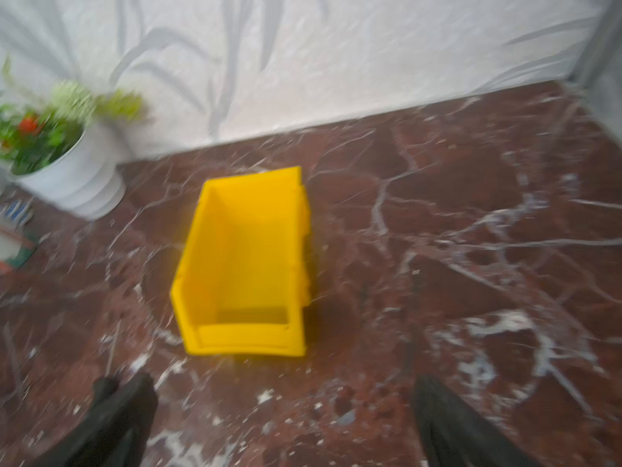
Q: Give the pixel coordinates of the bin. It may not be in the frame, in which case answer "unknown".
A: (248, 250)
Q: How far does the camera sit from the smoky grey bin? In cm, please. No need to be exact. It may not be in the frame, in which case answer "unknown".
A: unknown
